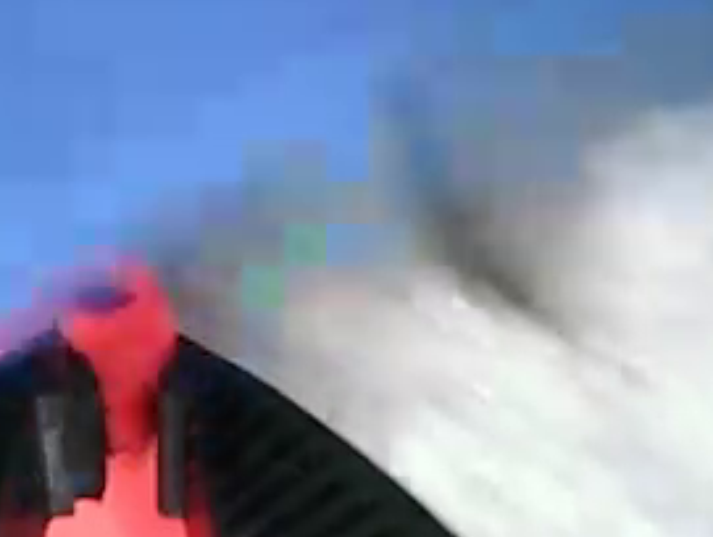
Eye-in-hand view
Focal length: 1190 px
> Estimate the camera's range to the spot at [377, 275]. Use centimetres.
It's about 14.3 centimetres away.
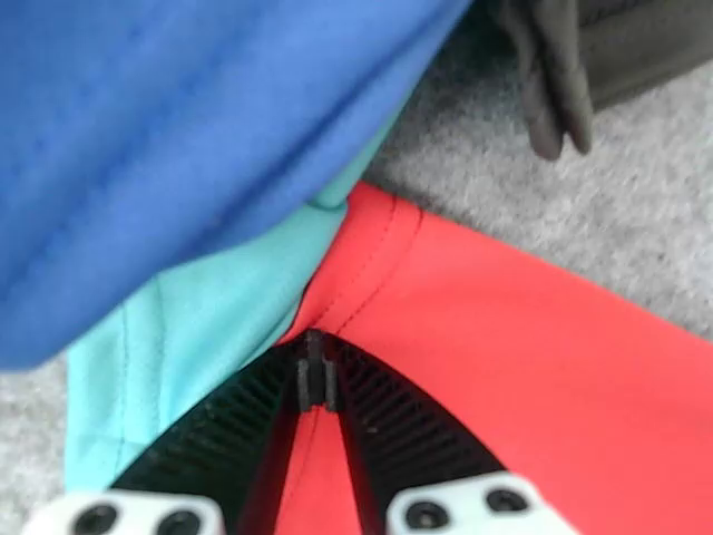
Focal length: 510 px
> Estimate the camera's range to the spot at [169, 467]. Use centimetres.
It's about 8.5 centimetres away.
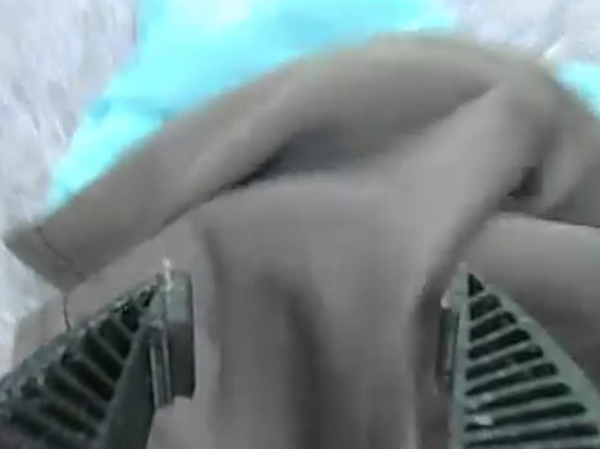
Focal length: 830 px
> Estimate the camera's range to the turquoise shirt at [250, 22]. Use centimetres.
It's about 22.0 centimetres away.
